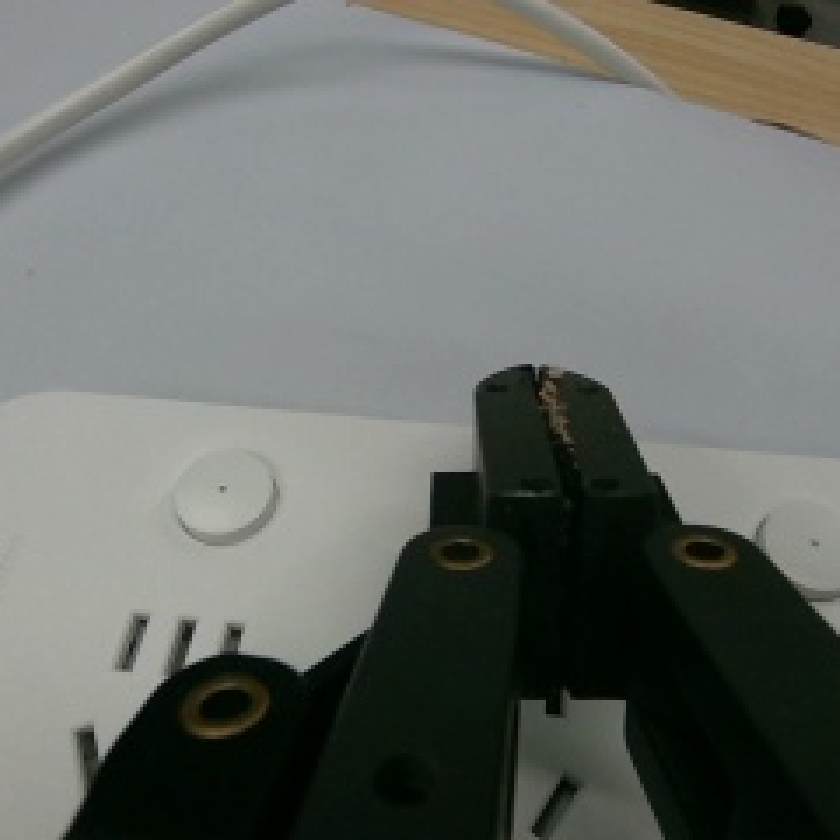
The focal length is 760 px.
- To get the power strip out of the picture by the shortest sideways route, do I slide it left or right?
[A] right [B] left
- B
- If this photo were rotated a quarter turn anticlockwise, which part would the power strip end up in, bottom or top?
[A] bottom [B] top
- A
